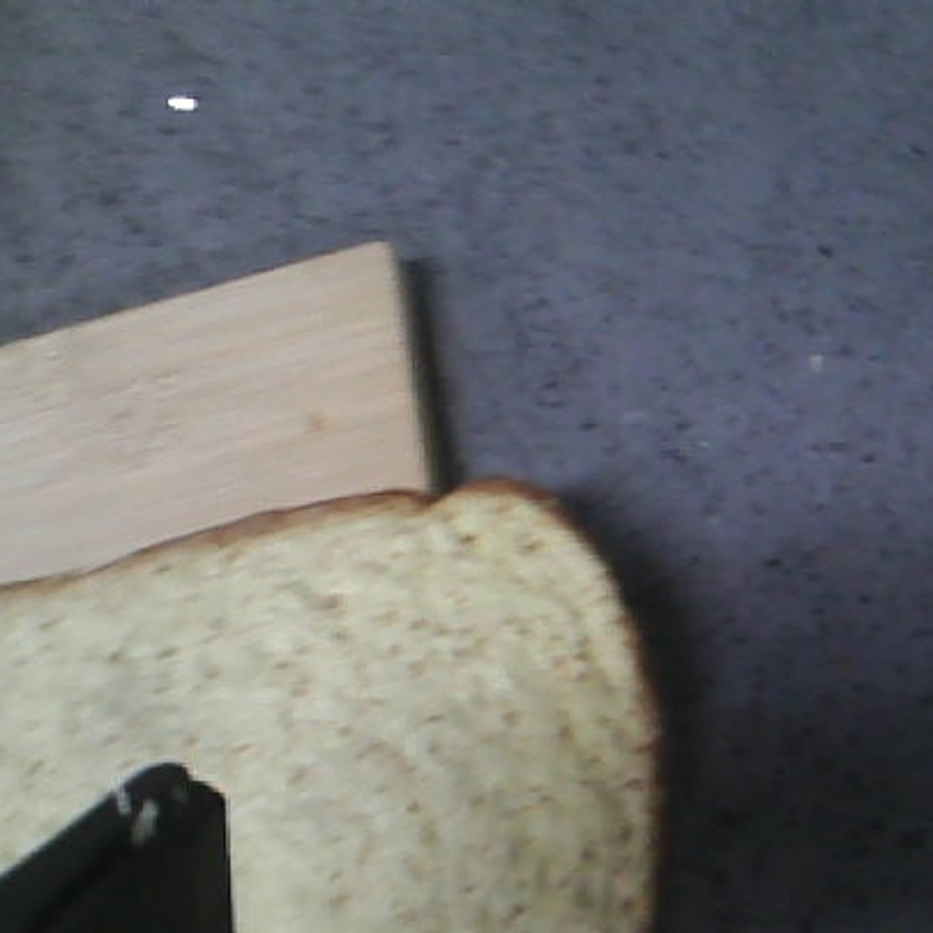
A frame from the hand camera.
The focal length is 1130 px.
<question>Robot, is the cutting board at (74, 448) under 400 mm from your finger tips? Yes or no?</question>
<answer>Yes</answer>
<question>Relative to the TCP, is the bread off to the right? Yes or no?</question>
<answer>No</answer>
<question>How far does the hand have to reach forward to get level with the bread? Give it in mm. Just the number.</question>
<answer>90</answer>
